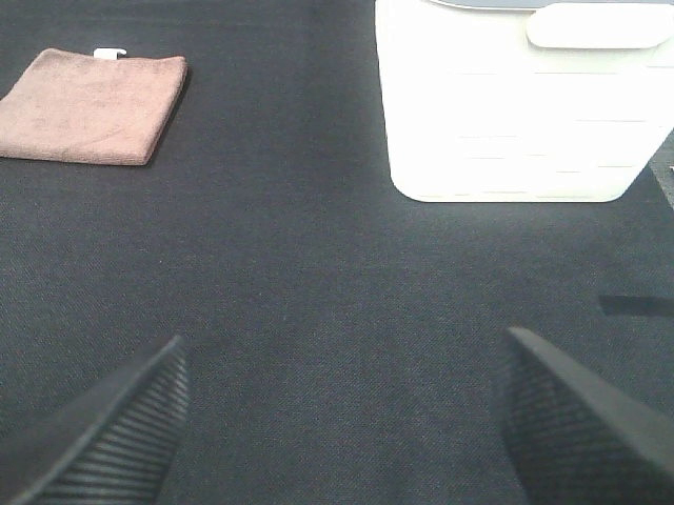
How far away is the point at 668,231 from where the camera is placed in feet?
1.494

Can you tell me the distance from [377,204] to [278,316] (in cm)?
14.0

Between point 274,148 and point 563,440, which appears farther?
point 274,148

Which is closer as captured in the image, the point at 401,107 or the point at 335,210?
the point at 401,107

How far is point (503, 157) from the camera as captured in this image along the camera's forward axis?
417 mm

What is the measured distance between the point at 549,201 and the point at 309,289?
0.754 feet

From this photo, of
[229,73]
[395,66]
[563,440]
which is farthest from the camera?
[229,73]

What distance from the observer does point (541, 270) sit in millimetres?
427

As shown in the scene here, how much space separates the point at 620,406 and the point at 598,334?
0.345 metres

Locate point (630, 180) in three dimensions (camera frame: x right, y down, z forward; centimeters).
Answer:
(24.2, -4.5, 44.0)

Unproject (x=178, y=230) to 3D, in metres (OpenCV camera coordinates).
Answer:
(-0.134, -0.003, 0.447)

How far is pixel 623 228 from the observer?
1.497ft

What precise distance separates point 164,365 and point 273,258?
1.075 feet

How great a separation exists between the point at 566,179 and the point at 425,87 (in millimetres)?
156

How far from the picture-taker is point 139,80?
56.5 cm

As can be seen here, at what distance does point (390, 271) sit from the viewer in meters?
0.424

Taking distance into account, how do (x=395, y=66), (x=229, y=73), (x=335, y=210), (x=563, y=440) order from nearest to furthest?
(x=563, y=440)
(x=395, y=66)
(x=335, y=210)
(x=229, y=73)

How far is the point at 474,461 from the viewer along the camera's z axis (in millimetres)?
334

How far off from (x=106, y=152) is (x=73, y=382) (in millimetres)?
223

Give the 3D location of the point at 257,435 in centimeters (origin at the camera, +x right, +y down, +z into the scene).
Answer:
(-5.2, 13.0, 34.2)

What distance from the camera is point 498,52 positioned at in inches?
13.26

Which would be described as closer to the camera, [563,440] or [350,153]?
[563,440]

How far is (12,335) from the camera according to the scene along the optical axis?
38.4cm
